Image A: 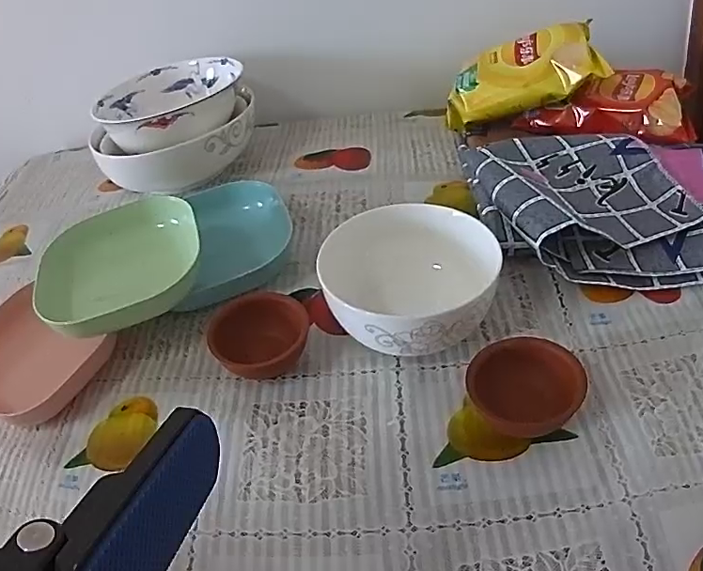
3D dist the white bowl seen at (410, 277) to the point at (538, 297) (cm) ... 10
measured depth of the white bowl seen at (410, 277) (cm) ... 43
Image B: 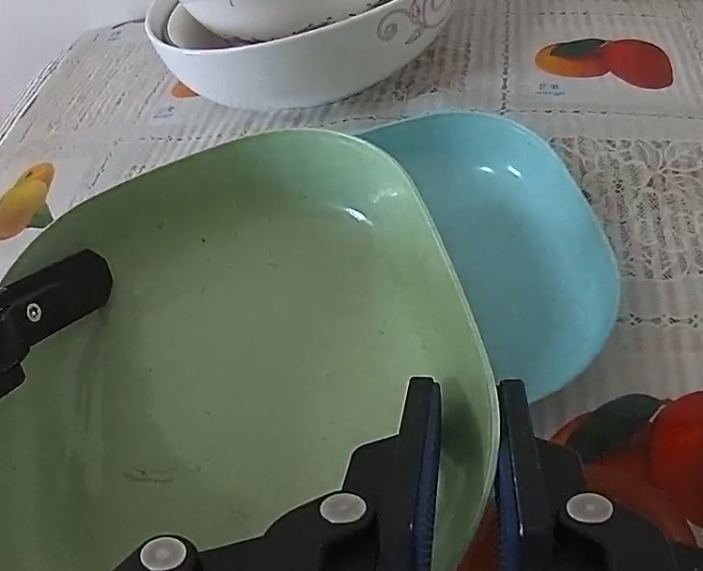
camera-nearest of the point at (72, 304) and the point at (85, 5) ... point at (72, 304)
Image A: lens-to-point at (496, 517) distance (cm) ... 29
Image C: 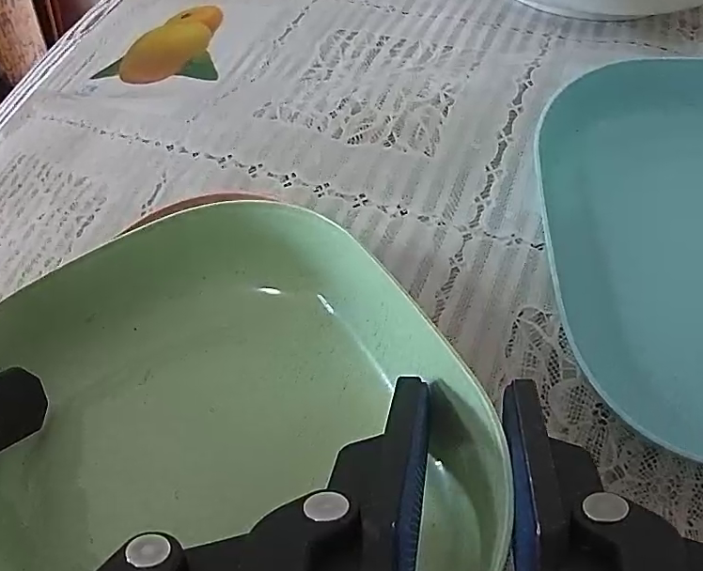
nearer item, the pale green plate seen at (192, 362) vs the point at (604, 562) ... point at (604, 562)
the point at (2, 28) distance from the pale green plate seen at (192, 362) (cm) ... 70
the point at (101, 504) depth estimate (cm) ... 15
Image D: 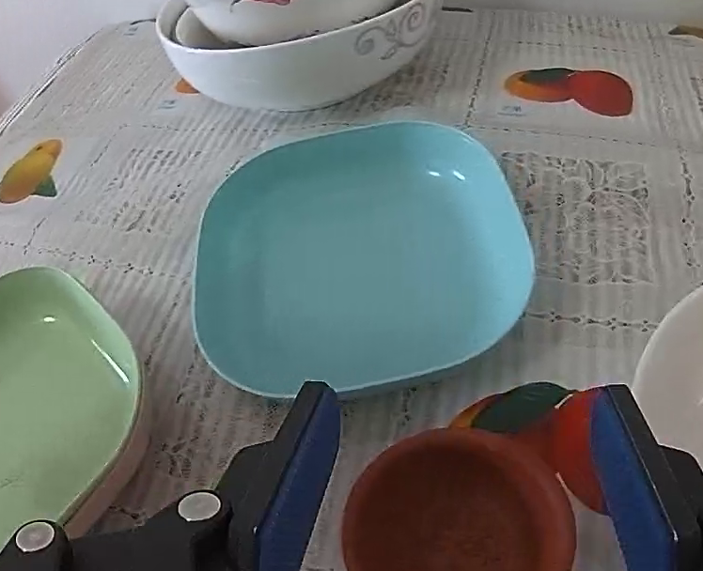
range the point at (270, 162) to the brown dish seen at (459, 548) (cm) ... 20
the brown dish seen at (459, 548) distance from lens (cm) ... 18
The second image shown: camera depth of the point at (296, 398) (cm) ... 16
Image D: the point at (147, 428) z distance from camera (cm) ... 22
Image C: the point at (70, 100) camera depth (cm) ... 28
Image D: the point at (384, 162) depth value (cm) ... 29
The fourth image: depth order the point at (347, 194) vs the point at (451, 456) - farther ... point at (347, 194)
